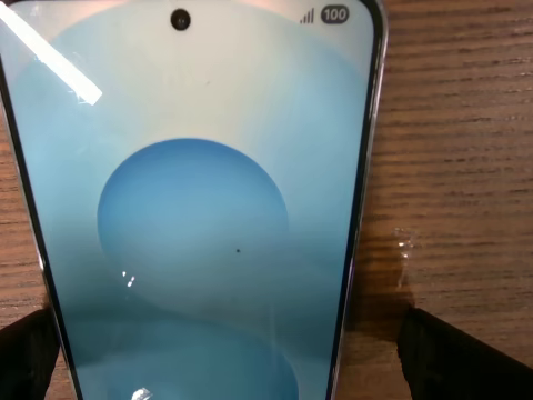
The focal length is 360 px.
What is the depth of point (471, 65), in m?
0.07
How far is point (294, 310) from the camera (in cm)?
8.6
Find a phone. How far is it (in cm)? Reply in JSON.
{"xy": [190, 105], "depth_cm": 6.7}
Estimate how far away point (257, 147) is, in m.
0.07
